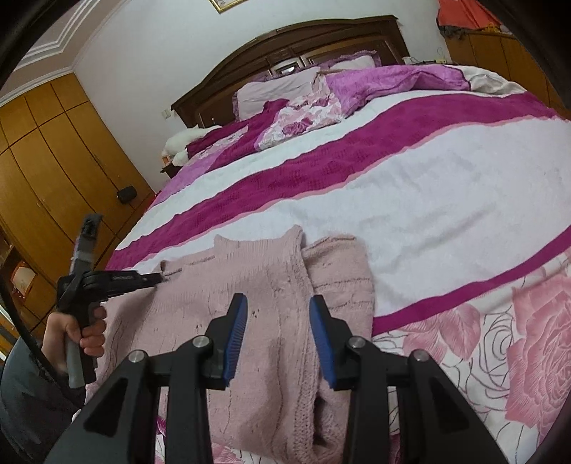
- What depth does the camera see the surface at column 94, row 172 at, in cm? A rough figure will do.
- The depth is 155 centimetres.
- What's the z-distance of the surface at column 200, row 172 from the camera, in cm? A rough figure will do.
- Maybe 90 centimetres.
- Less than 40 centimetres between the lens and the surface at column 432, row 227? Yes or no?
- yes
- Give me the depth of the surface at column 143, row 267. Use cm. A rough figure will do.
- About 42 centimetres.
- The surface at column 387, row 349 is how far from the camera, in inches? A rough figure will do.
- About 5 inches.
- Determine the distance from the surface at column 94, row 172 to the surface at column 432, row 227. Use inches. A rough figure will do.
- Roughly 99 inches.
